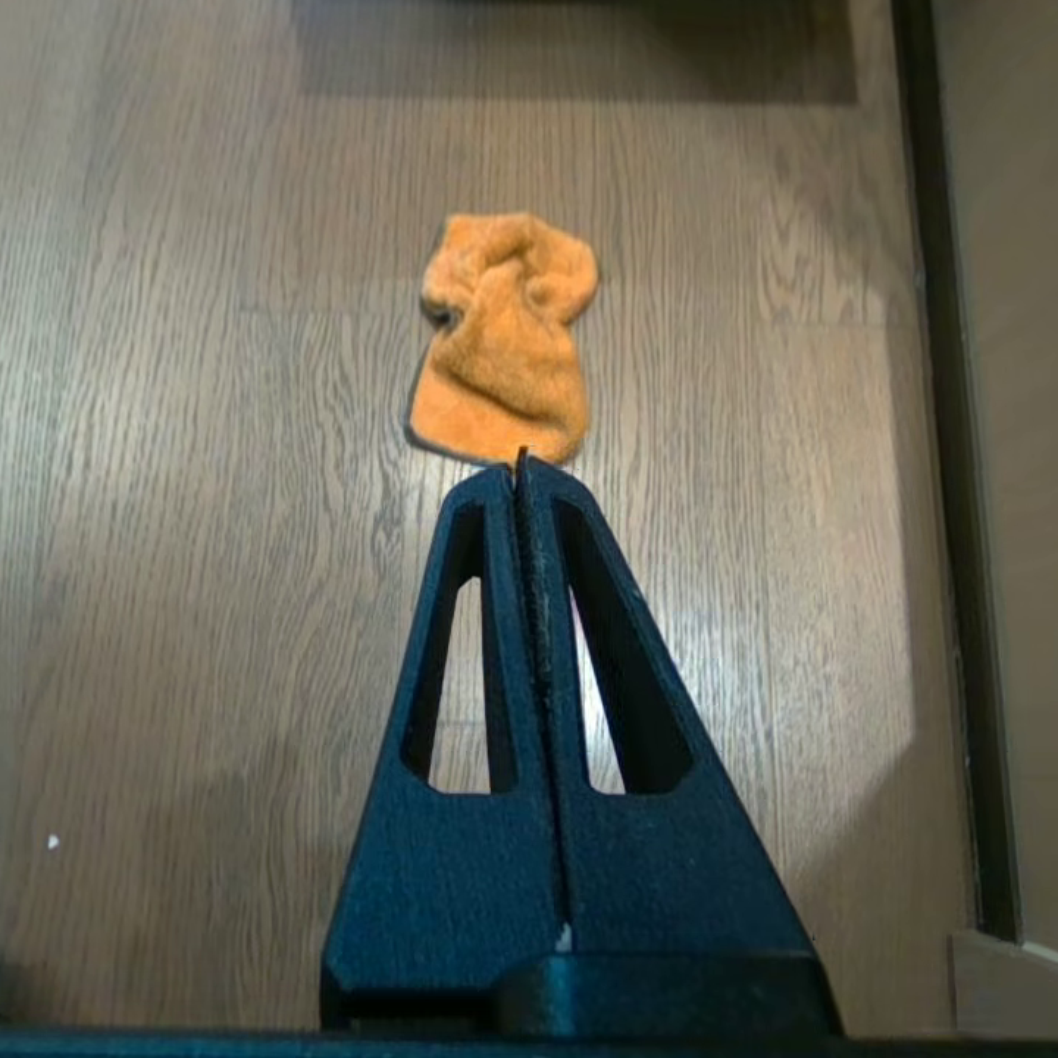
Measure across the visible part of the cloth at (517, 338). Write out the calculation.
Actual size ≈ 10.1 cm
Opposite edges: (432, 334), (576, 342)
Apparent size = √((576 − 432)² + (342 − 334)²) = 144 px
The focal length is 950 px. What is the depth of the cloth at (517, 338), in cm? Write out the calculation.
Distance from the camera = focal length × actual size ÷ apparent size = 950 × 10.1 ÷ 144 = 66.6 cm
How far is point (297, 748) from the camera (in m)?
0.627
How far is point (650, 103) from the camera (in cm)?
73.9
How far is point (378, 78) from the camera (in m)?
0.747
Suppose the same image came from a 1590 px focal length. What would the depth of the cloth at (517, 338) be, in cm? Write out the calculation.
Distance from the camera = focal length × actual size ÷ apparent size = 1590 × 10.1 ÷ 144 = 111.5 cm
